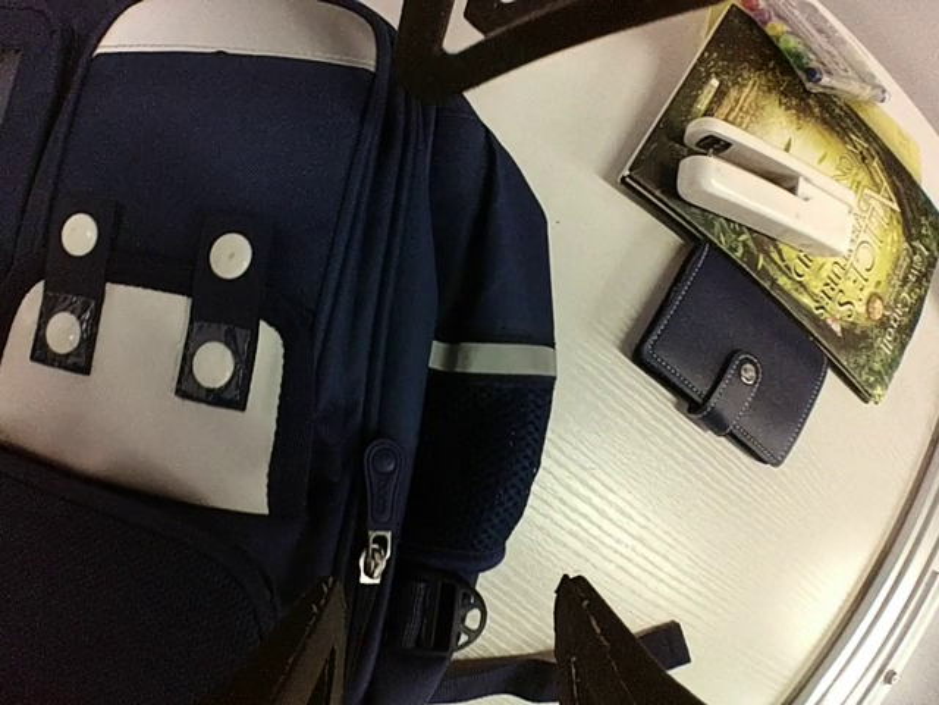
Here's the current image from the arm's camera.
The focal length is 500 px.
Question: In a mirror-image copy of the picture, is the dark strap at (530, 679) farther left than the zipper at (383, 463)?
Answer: yes

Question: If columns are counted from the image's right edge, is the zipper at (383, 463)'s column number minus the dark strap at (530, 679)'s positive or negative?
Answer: positive

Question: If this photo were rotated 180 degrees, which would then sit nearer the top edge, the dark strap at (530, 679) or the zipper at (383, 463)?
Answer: the dark strap

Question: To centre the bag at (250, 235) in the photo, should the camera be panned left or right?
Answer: left

